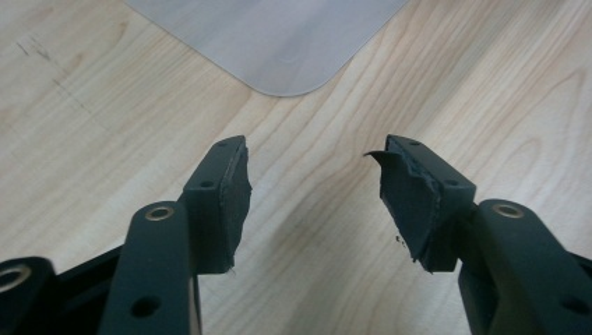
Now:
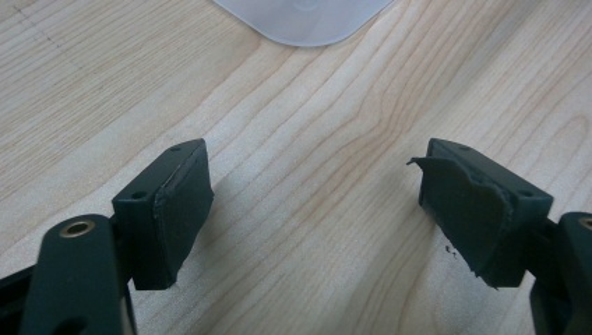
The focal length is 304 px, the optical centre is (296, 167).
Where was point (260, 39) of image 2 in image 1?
[250, 91]
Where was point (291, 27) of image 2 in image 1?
[276, 77]
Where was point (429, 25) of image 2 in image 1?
[397, 63]
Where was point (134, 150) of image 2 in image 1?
[153, 196]
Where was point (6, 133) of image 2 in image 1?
[56, 189]
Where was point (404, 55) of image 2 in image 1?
[374, 94]
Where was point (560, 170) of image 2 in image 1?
[512, 191]
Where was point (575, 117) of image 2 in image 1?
[529, 141]
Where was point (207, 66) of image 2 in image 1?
[207, 119]
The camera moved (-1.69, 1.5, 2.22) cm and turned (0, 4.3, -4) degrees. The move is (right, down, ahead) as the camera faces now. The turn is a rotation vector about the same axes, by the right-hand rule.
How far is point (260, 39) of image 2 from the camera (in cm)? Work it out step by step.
Same point in image 1: (250, 91)
Lens distortion: small
Corrected for the turn = (250, 91) rotated by (0, -4.3, 4) degrees = (232, 86)
Shift in y = 86 - 39 = 47 px
Pixels from centre = 86 - 167 = -81 px
Depth = (focal length · move down - pixels from centre · move ahead) / shift = (304 · 1.5 - (-81) · 2.22) / 47 = (456 - (-179.82)) / 47 = 635.82 / 47 = 13.5 cm
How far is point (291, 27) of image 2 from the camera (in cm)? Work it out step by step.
Same point in image 1: (276, 77)
Lens distortion: small
Corrected for the turn = (276, 77) rotated by (0, -4.3, 4) degrees = (259, 74)
Shift in y = 74 - 27 = 47 px
Pixels from centre = 74 - 167 = -93 px
Depth = (focal length · move down - pixels from centre · move ahead) / shift = (304 · 1.5 - (-93) · 2.22) / 47 = (456 - (-206.46)) / 47 = 662.46 / 47 = 14.1 cm
